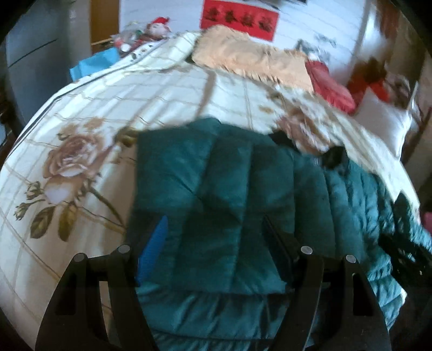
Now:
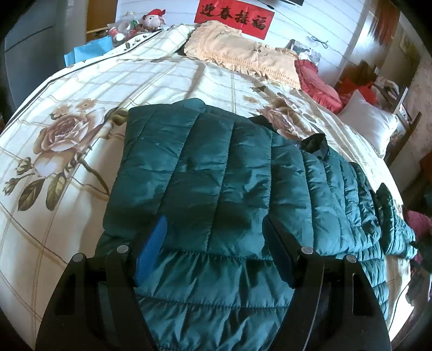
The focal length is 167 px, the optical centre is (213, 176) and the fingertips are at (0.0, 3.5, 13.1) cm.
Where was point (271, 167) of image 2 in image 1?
[294, 197]
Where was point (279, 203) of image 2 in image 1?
[302, 237]
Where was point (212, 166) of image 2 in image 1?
[232, 203]
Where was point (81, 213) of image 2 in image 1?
[96, 245]
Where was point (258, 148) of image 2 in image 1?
[280, 176]
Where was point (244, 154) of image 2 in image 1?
[266, 185]
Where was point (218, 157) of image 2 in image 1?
[238, 192]
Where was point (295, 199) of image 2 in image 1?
[320, 230]
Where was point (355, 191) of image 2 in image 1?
[375, 206]
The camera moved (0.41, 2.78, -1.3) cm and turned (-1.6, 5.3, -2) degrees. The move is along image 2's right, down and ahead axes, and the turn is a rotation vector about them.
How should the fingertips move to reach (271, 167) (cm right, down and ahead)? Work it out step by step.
Same point in image 1: (294, 197)
Lens distortion: too large to triangulate
Depth by eye ≈ 17.0 cm
Right of the camera ≈ 6.1 cm
Down from the camera ≈ -1.0 cm
Offset = (right, down, depth) - fingertips = (6.1, -1.0, 17.0) - (0.0, 3.5, 13.1) = (6.1, -4.5, 3.9) cm
Between the fingers? no
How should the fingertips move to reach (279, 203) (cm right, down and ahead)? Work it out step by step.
Same point in image 1: (302, 237)
Lens distortion: too large to triangulate
Depth by eye ≈ 14.6 cm
Right of the camera ≈ 6.1 cm
Down from the camera ≈ 2.5 cm
Offset = (right, down, depth) - fingertips = (6.1, 2.5, 14.6) - (0.0, 3.5, 13.1) = (6.1, -1.0, 1.5) cm
Between the fingers? no
